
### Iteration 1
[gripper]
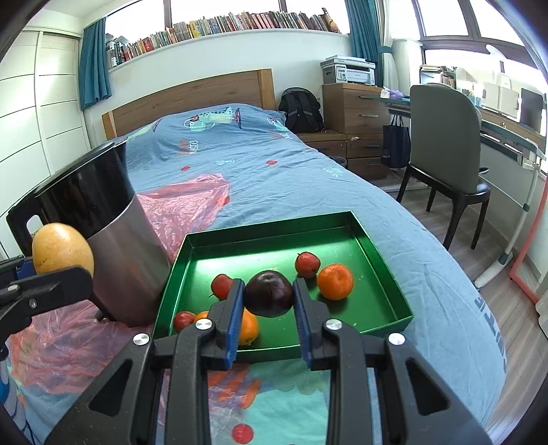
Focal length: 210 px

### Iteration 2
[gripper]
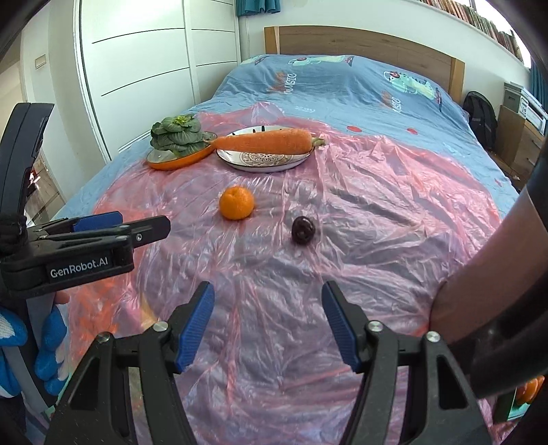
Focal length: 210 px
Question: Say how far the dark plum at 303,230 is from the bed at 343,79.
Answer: Approx. 93.7 centimeters

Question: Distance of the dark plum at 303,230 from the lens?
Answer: Approx. 22.0 centimeters

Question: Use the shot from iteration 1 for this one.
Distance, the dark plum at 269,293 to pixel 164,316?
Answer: Approx. 20.3 centimeters

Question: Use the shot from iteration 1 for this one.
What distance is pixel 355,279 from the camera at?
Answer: Approx. 26.8 centimeters

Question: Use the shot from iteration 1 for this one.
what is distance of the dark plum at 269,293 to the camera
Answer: Approx. 10.2 centimeters

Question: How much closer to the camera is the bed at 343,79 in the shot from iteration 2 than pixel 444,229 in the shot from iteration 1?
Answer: 27.3 centimeters

